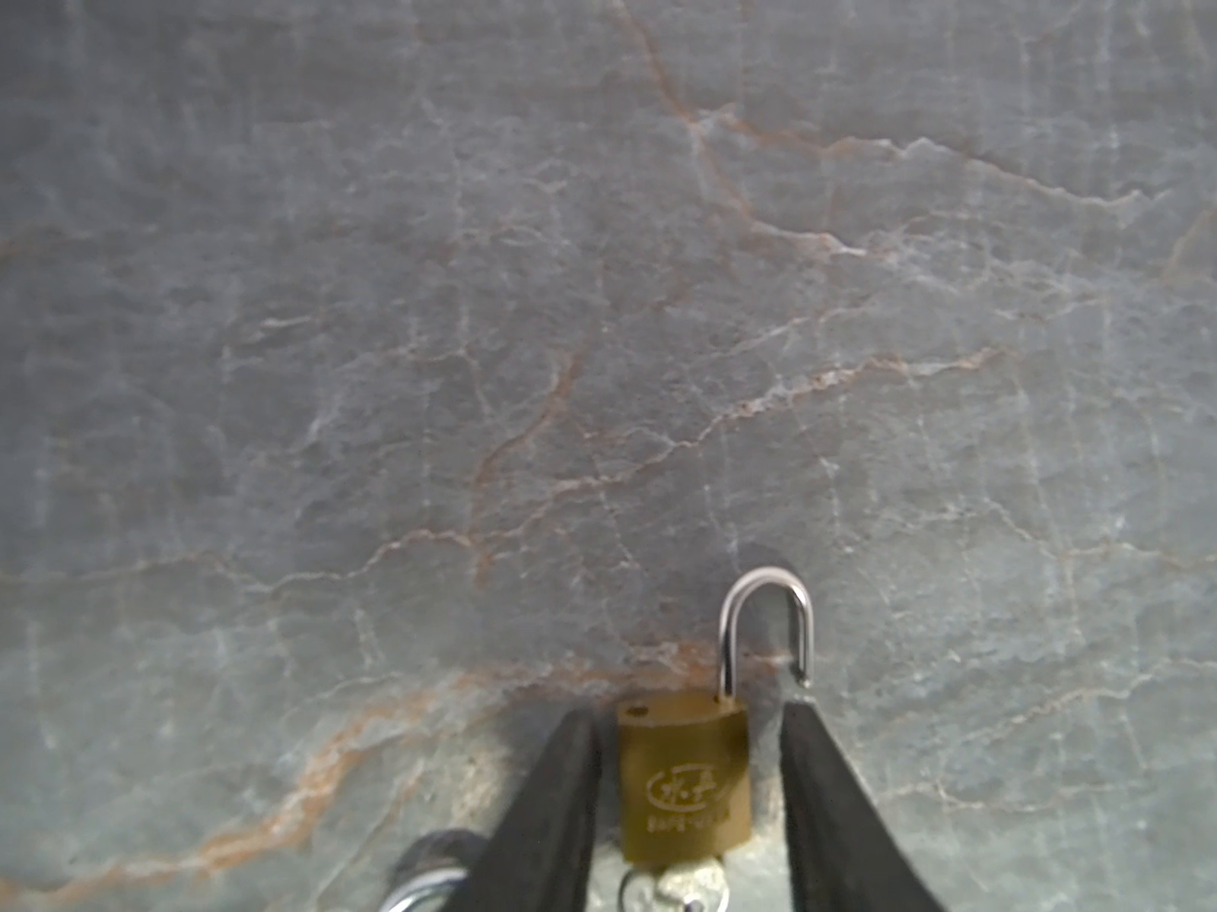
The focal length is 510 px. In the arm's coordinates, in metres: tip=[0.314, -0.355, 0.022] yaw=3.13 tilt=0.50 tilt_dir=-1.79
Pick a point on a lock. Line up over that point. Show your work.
Lock: pixel (686, 782)
Where the gripper would land: (674, 745)
Error right in the picture ≈ 0.002 m
Error up in the picture ≈ -0.005 m
Picture right, in the arm's axes = (cos(yaw), sin(yaw)) = (cos(3.13), sin(3.13)) = (-1.000, 0.012)
Picture up, in the arm's axes = (-sin(yaw), cos(yaw)) = (-0.012, -1.000)
Move = error right · picture right + error up · picture up = 0.002 · (-1.000, 0.012) + (-0.005) · (-0.012, -1.000) = (-0.002, 0.005) m
New position = tip + move = (0.314, -0.355) + (-0.002, 0.005) = (0.312, -0.350) m
Length of the move = √((-0.002)² + 0.005²) = 0.005 m
Already lined up (within 0.02 m)? 0.005 < 0.02, so yes
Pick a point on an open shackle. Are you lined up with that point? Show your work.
Open shackle: pixel (770, 577)
Where the gripper would land: (674, 745)
Error right in the picture ≈ 0.022 m
Error up in the picture ≈ 0.026 m
Picture right, in the arm's axes = (cos(yaw), sin(yaw)) = (cos(3.13), sin(3.13)) = (-1.000, 0.012)
Picture up, in the arm's axes = (-sin(yaw), cos(yaw)) = (-0.012, -1.000)
Move = error right · picture right + error up · picture up = 0.022 · (-1.000, 0.012) + 0.026 · (-0.012, -1.000) = (-0.022, -0.026) m
New position = tip + move = (0.314, -0.355) + (-0.022, -0.026) = (0.292, -0.381) m
Length of the move = √((-0.022)² + (-0.026)²) = 0.034 m
Lined up (within 0.02 m)? 0.034 ≥ 0.02, so no
